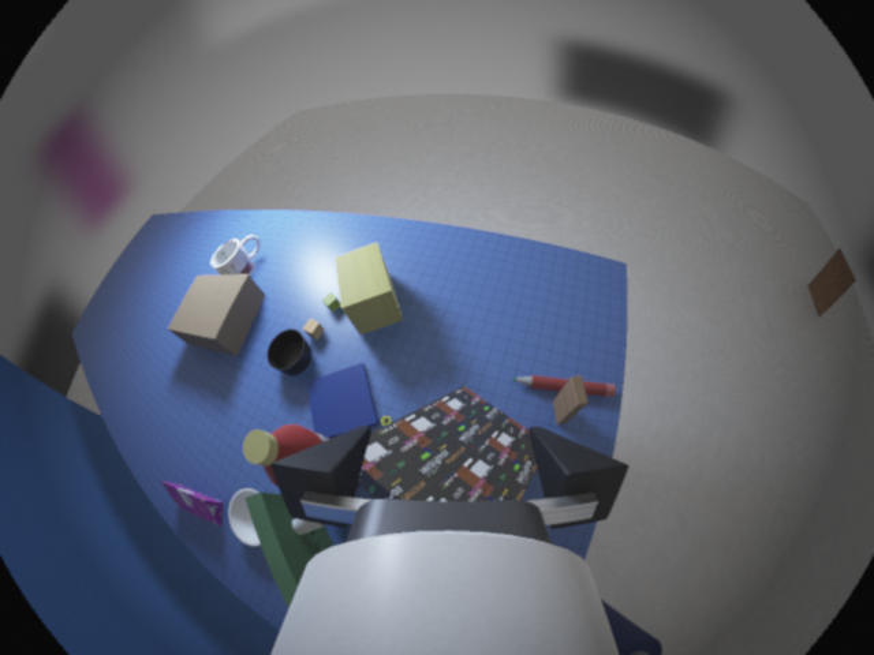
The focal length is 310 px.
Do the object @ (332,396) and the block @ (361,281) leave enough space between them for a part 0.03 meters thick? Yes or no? yes
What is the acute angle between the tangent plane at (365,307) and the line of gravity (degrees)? 1
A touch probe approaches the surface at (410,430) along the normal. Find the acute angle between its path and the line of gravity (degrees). 50
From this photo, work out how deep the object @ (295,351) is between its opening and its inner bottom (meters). 0.03
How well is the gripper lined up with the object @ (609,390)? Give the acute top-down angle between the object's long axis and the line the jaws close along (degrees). 11
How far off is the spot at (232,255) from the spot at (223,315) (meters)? 0.16
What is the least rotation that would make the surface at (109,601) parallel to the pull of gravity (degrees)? 0
